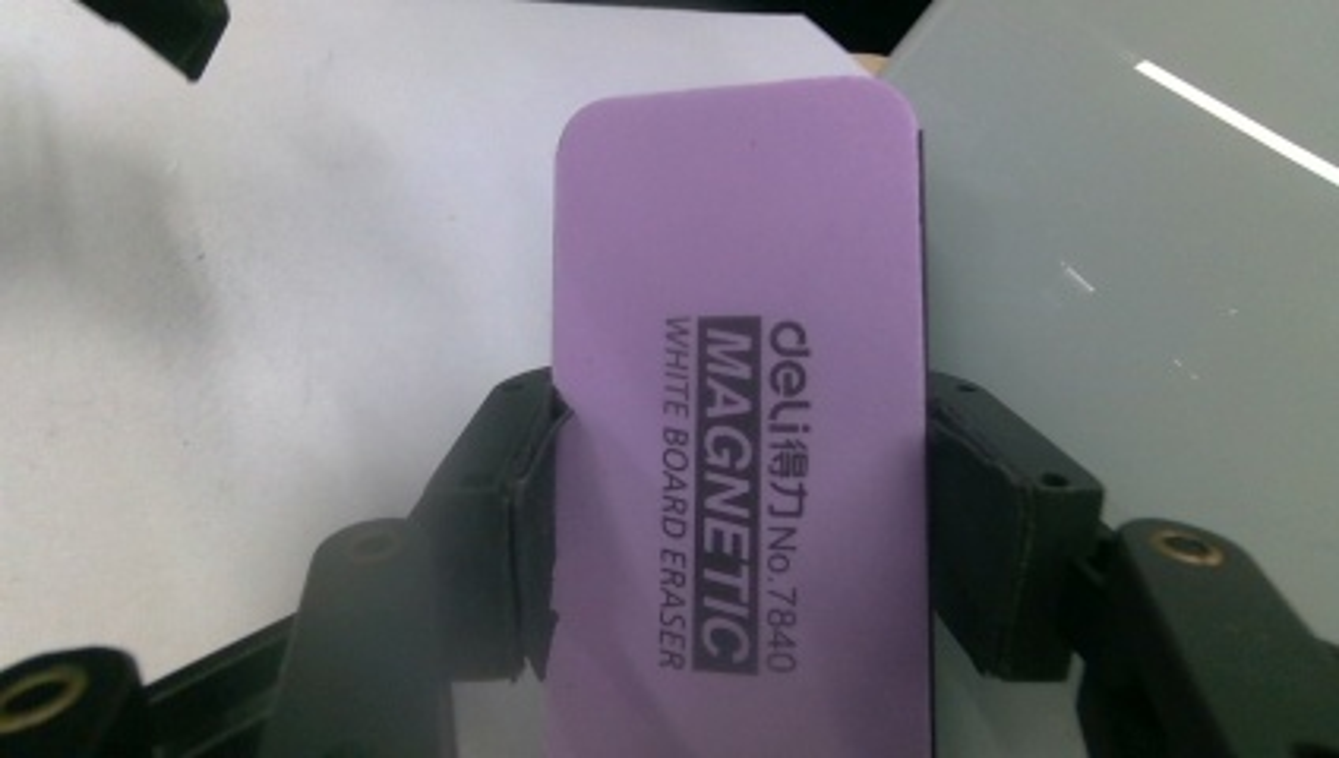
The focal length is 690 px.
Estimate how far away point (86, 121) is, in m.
0.225
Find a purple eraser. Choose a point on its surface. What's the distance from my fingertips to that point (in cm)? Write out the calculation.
Where the fingertips would meet: pixel (722, 418), depth ≈ 11.2 cm
Purple eraser: pixel (740, 604), depth ≈ 7.5 cm
Ahead = object depth - fingertip depth = 7.5 - 11.2 = -3.7 cm
Right of the fingertips ≈ -0.1 cm
Down from the fingertips ≈ 1.8 cm
Straight-line distance = √(ahead² + right² + down²) = √((-3.7)² + (-0.1)² + 1.8²) = 4.1 cm
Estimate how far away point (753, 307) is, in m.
0.079
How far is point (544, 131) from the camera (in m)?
0.290
